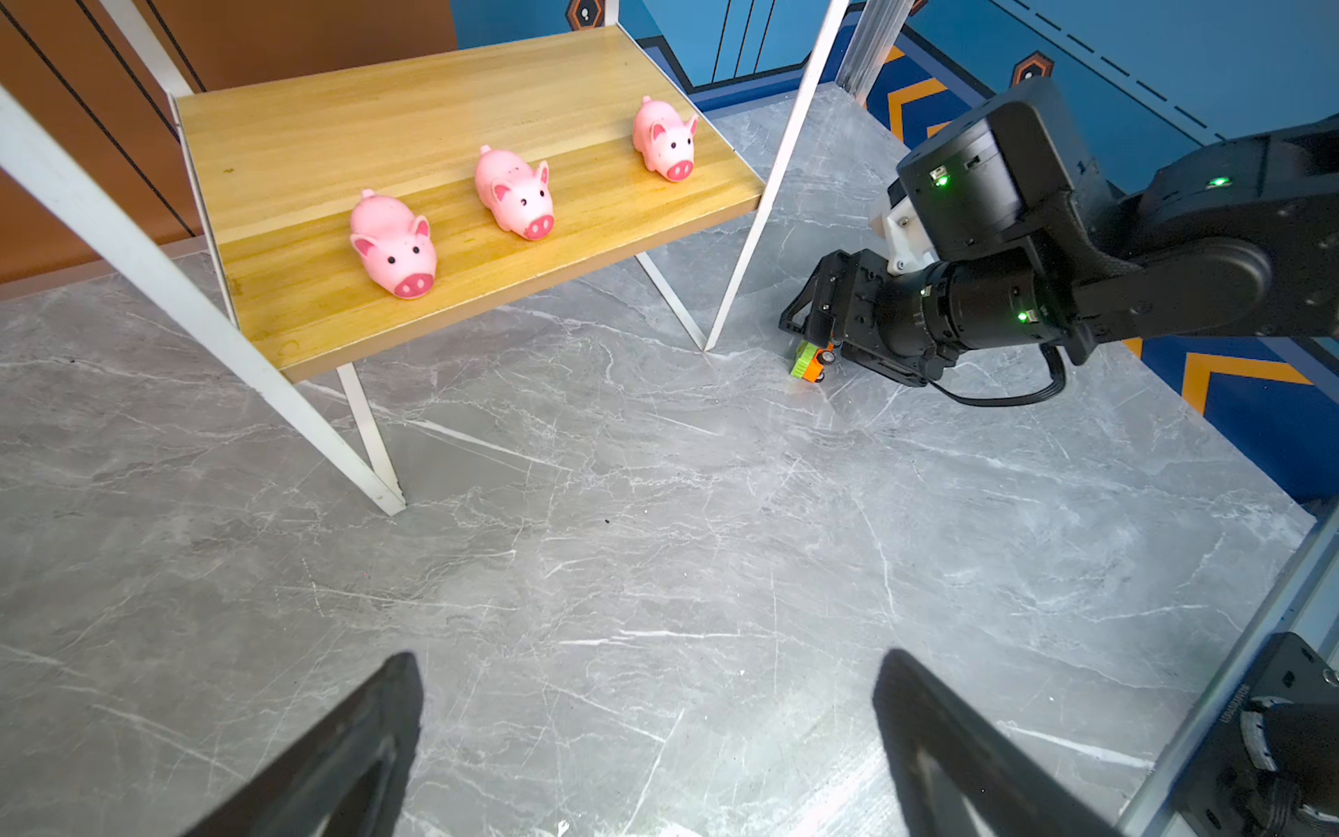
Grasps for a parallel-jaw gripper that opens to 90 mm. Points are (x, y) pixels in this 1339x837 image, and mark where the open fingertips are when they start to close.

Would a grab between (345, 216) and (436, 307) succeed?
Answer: Yes

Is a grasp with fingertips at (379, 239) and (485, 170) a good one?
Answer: No

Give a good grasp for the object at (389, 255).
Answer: [[340, 283], [444, 232]]

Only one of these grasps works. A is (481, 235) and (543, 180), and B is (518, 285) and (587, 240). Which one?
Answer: A

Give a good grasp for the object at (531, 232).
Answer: [[465, 250], [561, 171]]

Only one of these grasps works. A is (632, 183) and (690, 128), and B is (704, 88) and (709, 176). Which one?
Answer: A

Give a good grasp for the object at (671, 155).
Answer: [[628, 111], [671, 196]]

